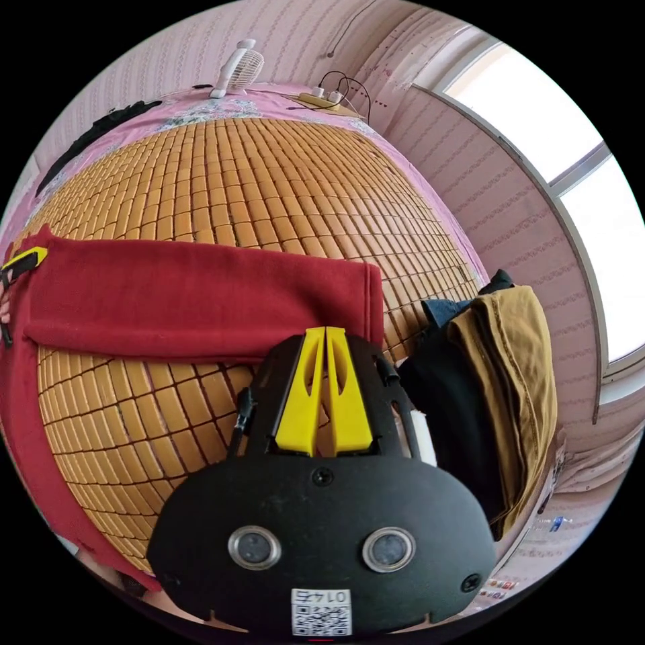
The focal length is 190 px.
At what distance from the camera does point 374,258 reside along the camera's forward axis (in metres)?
0.253

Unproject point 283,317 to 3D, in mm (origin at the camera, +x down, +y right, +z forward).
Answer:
(-11, -36, 170)

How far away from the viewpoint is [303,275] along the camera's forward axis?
0.561 ft

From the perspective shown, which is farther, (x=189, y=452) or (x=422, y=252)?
(x=422, y=252)

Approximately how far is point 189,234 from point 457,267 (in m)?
0.492

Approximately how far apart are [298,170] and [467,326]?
1.134 feet

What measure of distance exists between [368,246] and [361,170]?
0.797ft

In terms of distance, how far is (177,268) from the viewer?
0.142m

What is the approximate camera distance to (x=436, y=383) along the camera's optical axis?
9.9cm

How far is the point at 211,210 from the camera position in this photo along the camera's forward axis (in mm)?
190

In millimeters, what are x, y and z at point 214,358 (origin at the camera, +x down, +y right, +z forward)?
(26, -95, 148)

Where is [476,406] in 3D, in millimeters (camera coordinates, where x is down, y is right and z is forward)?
(49, 98, 90)

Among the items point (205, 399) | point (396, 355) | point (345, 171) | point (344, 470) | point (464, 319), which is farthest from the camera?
point (345, 171)

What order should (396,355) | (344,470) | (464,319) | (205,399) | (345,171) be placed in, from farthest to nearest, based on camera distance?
(345,171), (396,355), (205,399), (464,319), (344,470)

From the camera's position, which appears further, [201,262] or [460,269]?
[460,269]

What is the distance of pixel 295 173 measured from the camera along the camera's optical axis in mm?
255

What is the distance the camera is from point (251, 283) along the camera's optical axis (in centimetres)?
16.4

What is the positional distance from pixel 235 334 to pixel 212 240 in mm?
120

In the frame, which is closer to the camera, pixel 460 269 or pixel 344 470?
pixel 344 470

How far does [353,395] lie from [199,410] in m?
0.145

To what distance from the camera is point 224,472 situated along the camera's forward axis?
0.043m

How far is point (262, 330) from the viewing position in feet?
0.533
